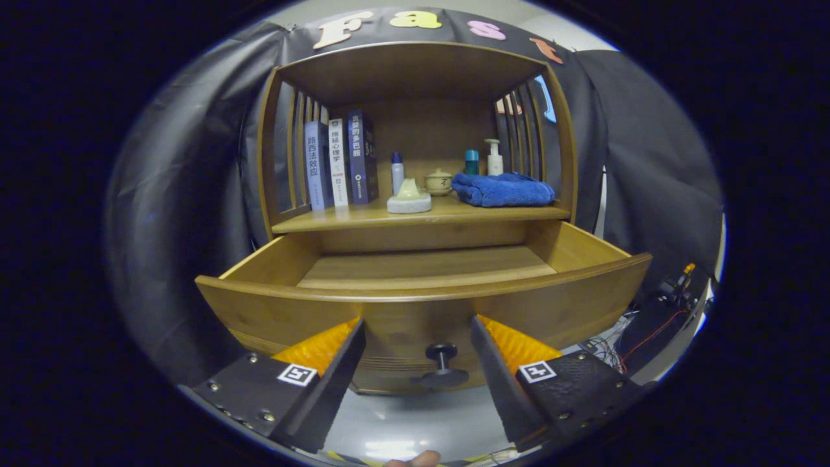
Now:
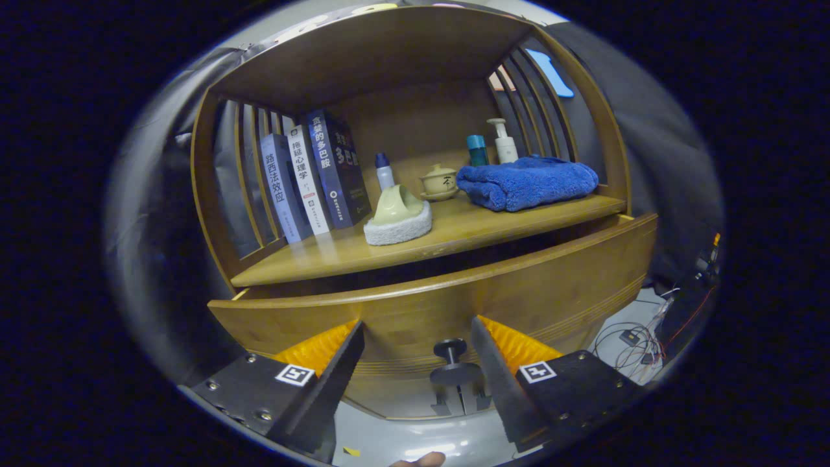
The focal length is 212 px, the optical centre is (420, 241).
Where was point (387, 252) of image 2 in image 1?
[402, 217]
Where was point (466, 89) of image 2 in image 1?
[475, 109]
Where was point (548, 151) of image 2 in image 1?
[525, 169]
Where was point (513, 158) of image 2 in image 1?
[499, 172]
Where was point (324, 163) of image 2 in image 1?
[355, 153]
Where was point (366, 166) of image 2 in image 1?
[381, 159]
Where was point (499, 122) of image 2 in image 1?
[494, 142]
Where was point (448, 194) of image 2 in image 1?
[443, 192]
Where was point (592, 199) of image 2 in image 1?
[545, 208]
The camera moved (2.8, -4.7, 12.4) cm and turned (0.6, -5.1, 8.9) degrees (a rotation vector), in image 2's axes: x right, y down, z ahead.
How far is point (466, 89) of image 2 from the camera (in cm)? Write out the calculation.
Same point in image 1: (475, 109)
Lens distortion: too large to triangulate
Estimated depth: about 40.9 cm
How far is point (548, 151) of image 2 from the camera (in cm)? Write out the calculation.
Same point in image 1: (525, 169)
Lens distortion: too large to triangulate
Estimated depth: about 32.0 cm
